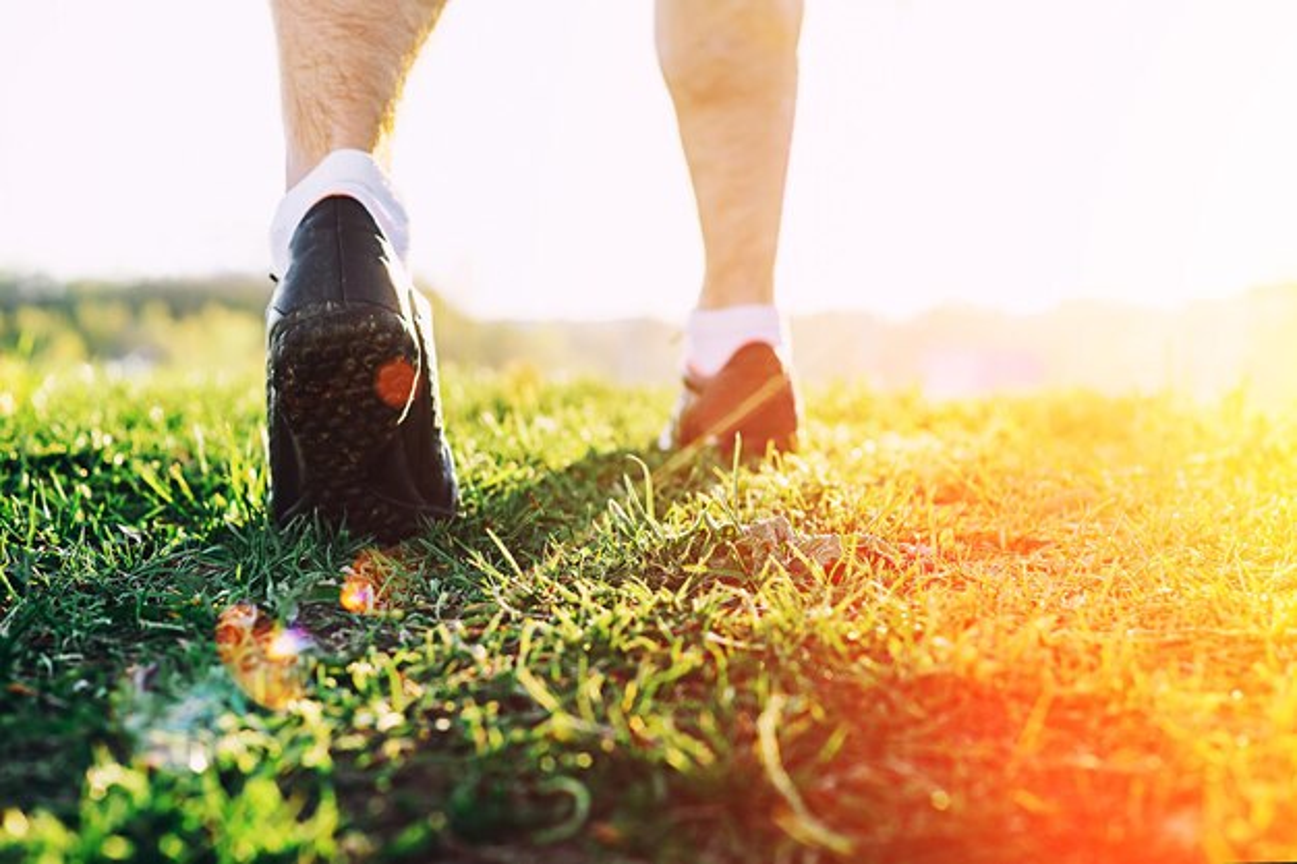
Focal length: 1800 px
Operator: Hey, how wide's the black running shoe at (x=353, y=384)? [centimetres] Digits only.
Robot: 10.1
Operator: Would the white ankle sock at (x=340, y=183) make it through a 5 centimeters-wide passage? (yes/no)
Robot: No
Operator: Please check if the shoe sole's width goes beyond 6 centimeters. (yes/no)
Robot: Yes
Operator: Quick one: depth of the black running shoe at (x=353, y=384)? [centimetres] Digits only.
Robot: 106.9
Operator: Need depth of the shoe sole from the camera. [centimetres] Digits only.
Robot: 107.9
